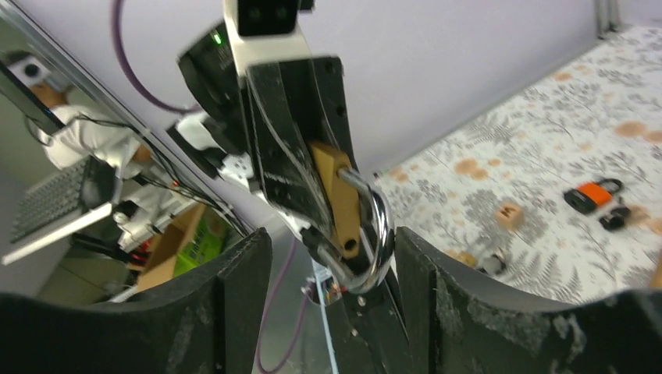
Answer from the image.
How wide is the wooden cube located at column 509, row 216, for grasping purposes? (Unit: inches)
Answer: 1.6 inches
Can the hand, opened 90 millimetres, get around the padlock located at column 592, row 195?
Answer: Yes
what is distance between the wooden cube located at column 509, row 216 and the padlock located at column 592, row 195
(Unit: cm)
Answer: 11.4 centimetres
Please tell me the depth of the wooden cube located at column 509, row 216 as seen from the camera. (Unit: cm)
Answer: 52.4 centimetres
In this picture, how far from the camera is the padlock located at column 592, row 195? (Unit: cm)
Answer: 48.7 centimetres
